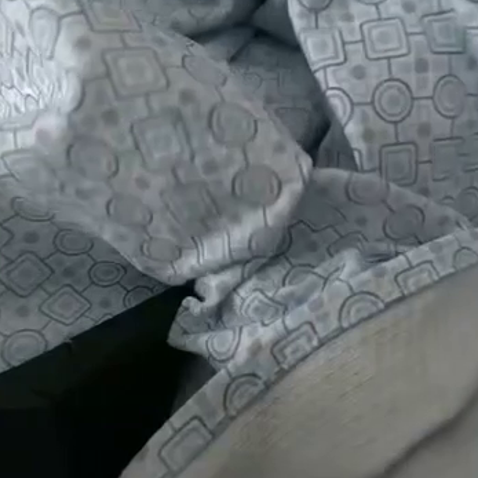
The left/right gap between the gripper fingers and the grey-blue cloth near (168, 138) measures 0.035m left.
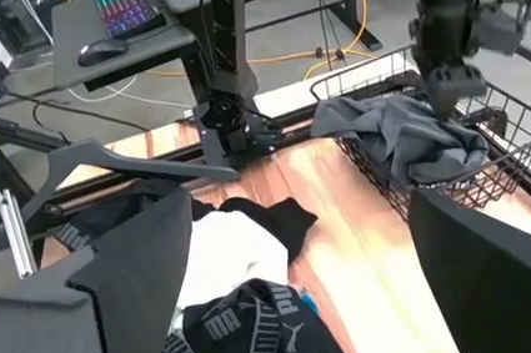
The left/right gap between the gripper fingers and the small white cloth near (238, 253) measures 0.052m left.
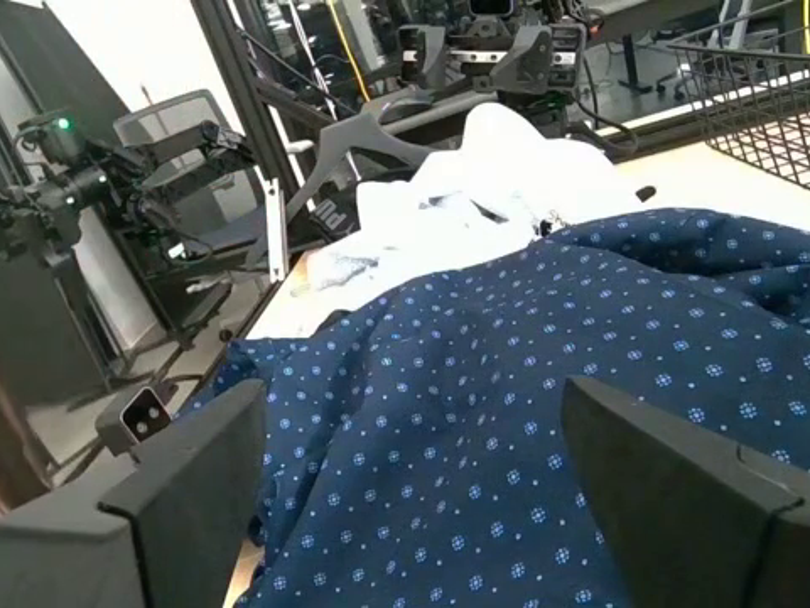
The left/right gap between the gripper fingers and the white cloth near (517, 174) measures 0.101m right.
